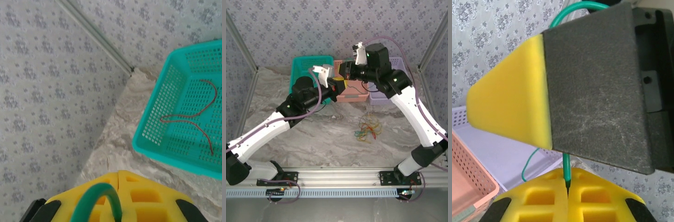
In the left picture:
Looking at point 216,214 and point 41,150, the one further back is point 41,150.
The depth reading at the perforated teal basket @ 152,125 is 53.2 centimetres.
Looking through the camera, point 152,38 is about 64.5 centimetres away.
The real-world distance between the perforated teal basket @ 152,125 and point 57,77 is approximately 40.4 centimetres.
